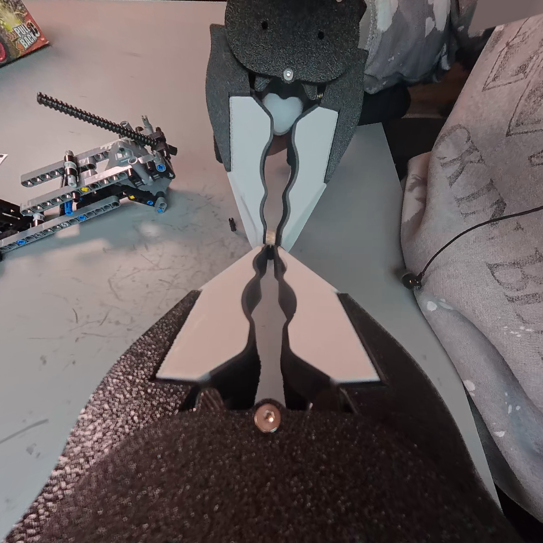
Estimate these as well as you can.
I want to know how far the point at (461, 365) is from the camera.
6.6 in.
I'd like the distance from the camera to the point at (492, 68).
6.7 in.
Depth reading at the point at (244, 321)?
3.2 in.
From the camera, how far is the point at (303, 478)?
1.7 in.
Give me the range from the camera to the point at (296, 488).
1.6 in.
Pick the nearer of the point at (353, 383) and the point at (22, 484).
The point at (353, 383).
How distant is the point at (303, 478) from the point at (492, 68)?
10.9 in.
